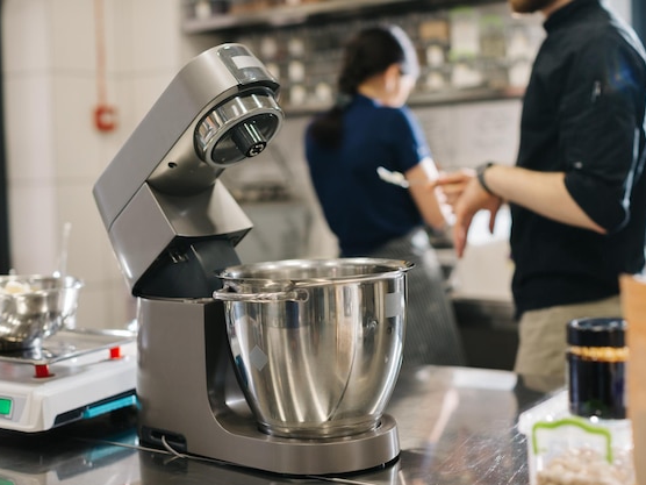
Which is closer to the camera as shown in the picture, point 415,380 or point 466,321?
point 415,380

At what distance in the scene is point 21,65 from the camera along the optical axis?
11.4 ft

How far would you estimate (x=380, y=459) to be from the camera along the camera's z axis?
930mm

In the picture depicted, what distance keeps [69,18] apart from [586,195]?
8.56 ft

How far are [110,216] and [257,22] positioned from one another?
262cm

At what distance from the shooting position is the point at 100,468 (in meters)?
0.97

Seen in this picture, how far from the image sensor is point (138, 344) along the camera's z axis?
1.05 metres

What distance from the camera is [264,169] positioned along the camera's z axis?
3889 millimetres

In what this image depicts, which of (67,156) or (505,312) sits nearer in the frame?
(505,312)

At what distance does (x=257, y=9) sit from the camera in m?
3.48

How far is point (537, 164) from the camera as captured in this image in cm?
158

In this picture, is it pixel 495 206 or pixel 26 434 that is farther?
pixel 495 206

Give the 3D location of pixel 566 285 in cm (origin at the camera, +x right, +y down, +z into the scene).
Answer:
(45, 8, 159)

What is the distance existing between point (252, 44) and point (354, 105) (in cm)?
128

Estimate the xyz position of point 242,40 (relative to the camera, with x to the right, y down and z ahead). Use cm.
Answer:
(-35, -88, 377)

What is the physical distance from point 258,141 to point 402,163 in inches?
60.6

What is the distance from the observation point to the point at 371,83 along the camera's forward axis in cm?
254

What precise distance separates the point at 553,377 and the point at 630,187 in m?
0.36

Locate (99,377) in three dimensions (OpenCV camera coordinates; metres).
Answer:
(-0.28, 0.17, 1.09)

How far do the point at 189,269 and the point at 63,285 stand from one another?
0.32m

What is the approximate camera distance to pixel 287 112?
359 centimetres

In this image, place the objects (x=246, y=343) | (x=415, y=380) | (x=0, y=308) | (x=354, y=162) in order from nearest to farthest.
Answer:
(x=246, y=343), (x=0, y=308), (x=415, y=380), (x=354, y=162)

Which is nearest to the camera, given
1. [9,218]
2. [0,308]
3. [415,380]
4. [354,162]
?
[0,308]
